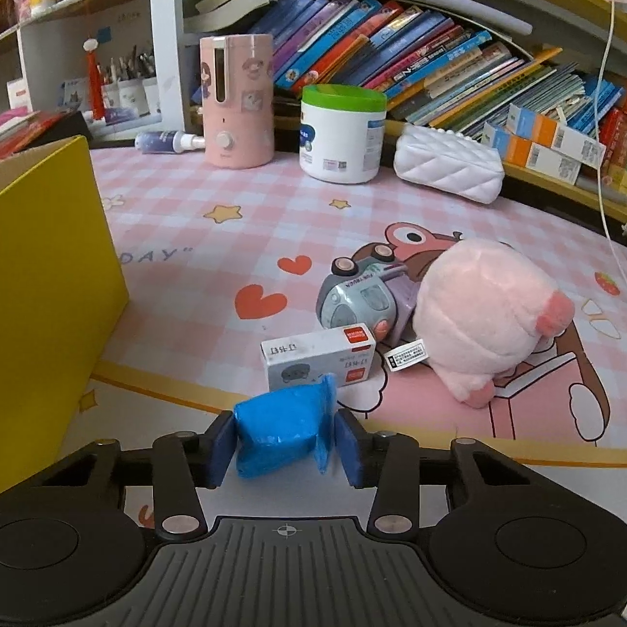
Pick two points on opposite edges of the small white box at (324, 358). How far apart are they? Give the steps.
Actual size ≈ 5.4 cm
Edges: (265, 369), (374, 350)
Apparent size = √((374 - 265)² + (369 - 350)²) = 111 px
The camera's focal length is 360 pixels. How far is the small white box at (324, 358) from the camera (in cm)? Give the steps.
Depth = focal length × actual size / apparent size = 360 × 5.4 / 111 = 17.5 cm
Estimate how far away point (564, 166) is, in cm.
34.9
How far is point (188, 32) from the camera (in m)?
0.361
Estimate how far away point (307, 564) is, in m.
0.050
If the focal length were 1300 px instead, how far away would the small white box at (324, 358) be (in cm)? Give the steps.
Depth = focal length × actual size / apparent size = 1300 × 5.4 / 111 = 63.2 cm
